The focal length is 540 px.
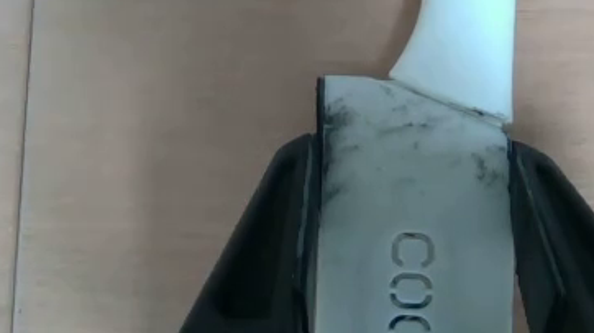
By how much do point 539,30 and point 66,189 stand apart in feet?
0.476

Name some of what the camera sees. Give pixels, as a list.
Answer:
- knife (415,286)

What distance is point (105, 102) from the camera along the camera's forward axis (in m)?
0.168

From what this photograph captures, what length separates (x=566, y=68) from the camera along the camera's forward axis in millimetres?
151

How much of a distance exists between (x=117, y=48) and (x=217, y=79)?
0.032 metres

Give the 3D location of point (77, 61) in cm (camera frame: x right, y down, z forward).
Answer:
(-6.4, -3.1, 17.2)

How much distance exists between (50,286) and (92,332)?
1.7 centimetres

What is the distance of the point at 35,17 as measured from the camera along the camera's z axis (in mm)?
176

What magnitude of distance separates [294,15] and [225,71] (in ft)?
0.088

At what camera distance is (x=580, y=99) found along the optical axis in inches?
5.87

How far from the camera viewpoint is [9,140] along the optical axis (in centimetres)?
16.9

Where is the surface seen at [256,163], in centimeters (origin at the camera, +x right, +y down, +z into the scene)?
(-1.1, -0.1, 15.6)

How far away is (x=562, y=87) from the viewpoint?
0.150 meters

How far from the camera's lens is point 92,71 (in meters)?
0.170

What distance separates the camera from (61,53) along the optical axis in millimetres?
173
